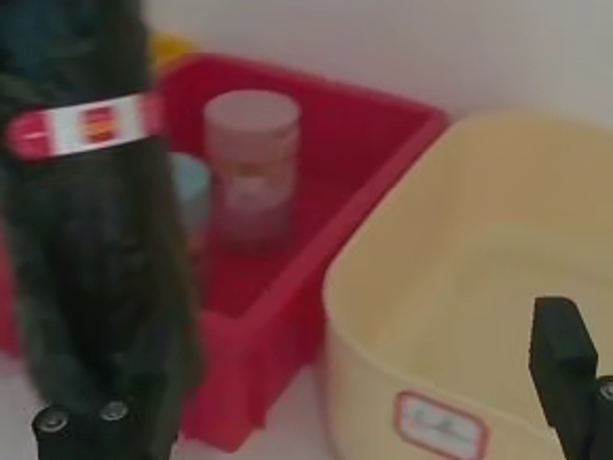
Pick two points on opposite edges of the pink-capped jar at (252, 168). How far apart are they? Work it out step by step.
Actual span ≈ 8.5 cm
Endpoints: (252, 91), (252, 250)
Apparent span = 250 - 91 = 159 px
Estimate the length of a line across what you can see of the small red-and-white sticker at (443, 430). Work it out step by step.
Actual span ≈ 3.0 cm
Endpoints: (396, 411), (484, 447)
Apparent span = √((484 - 396)² + (447 - 411)²) = 95 px
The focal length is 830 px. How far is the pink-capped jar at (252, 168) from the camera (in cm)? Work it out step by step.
Distance from the camera = focal length × actual span / apparent span = 830 × 8.5 / 159 = 44.4 cm
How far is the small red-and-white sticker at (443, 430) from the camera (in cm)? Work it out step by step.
Distance from the camera = focal length × actual span / apparent span = 830 × 3.0 / 95 = 26.2 cm
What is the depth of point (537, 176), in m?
0.476
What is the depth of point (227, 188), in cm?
43.2
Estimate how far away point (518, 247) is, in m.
0.474
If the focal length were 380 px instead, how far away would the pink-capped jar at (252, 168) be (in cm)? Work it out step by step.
Distance from the camera = focal length × actual span / apparent span = 380 × 8.5 / 159 = 20.3 cm
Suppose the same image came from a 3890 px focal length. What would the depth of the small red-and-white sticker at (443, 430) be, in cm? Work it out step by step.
Distance from the camera = focal length × actual span / apparent span = 3890 × 3.0 / 95 = 122.8 cm
